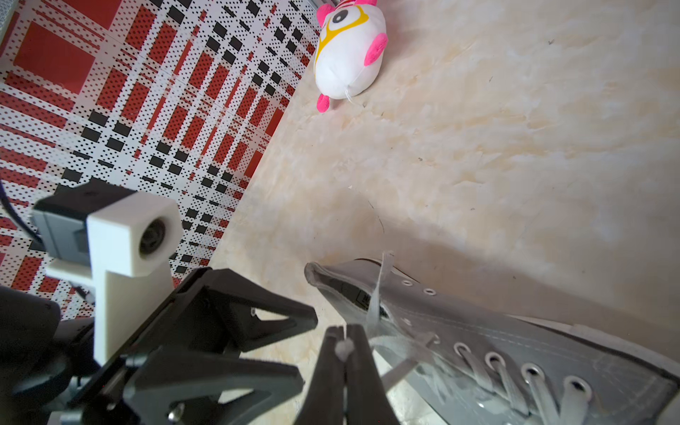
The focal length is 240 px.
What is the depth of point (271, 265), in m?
0.39
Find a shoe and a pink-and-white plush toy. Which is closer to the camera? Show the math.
Shoe: at (494, 368), depth ≈ 12.1 cm
Pink-and-white plush toy: at (352, 37), depth ≈ 30.2 cm
Comparison: 12.1 < 30.2
Closer: shoe
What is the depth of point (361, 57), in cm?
31.0
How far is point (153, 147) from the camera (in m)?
0.49
